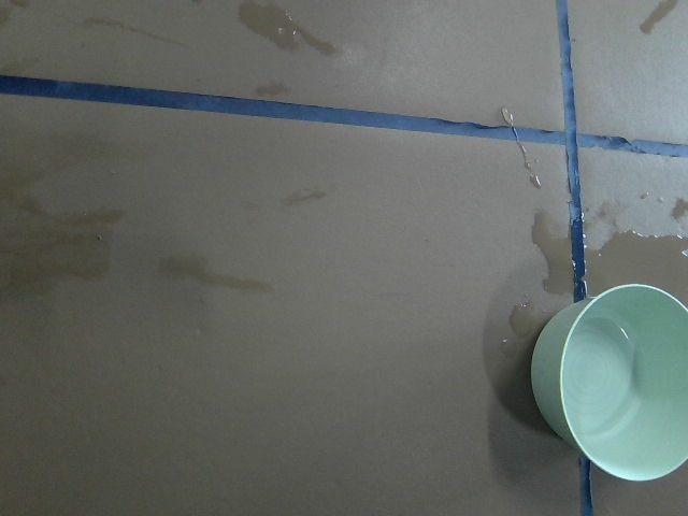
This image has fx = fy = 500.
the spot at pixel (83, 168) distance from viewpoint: 11 inches
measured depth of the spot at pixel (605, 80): 15 inches
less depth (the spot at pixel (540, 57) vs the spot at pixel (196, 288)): the spot at pixel (196, 288)
